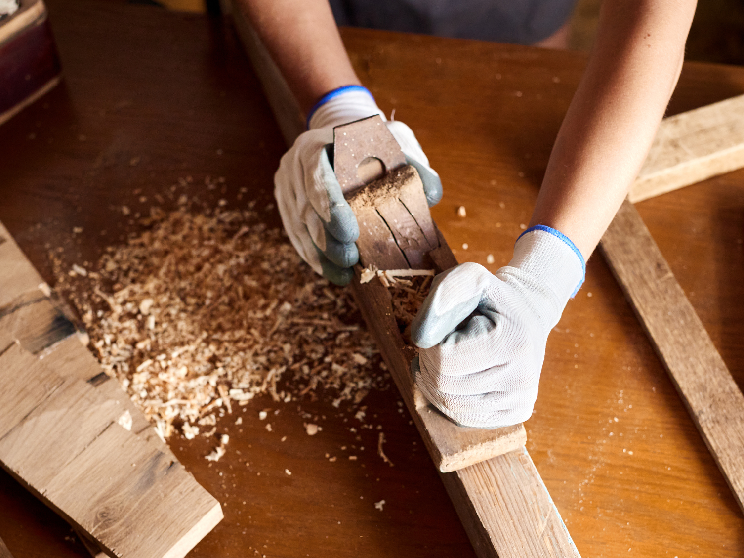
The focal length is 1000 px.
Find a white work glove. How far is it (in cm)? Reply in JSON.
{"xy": [494, 329], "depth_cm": 65.6}
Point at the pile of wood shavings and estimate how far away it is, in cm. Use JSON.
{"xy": [220, 319], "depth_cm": 80.3}
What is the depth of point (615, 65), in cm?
73.9
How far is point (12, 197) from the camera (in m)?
0.879
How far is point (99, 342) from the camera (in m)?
0.796
